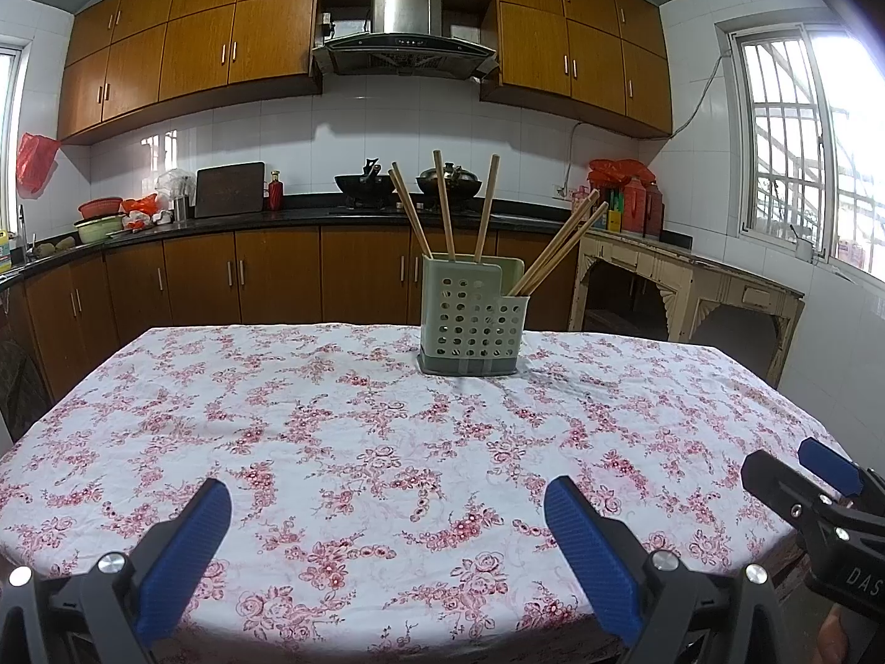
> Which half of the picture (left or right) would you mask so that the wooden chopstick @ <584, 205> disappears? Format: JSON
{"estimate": "right"}
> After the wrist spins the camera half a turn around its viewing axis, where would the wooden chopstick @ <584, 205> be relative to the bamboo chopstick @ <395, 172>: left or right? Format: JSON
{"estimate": "left"}
